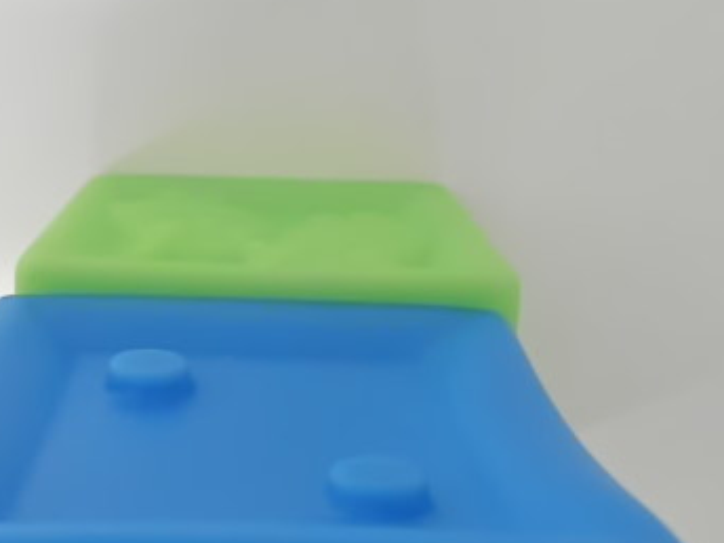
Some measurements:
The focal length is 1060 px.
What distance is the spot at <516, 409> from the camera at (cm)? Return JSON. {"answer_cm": 9.3}
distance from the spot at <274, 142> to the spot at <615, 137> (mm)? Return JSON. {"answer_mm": 52}
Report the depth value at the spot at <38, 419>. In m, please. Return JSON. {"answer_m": 0.085}
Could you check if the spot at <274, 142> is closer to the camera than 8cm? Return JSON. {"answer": false}
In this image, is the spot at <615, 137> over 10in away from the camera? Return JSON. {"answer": false}
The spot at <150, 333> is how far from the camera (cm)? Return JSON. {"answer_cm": 10.4}
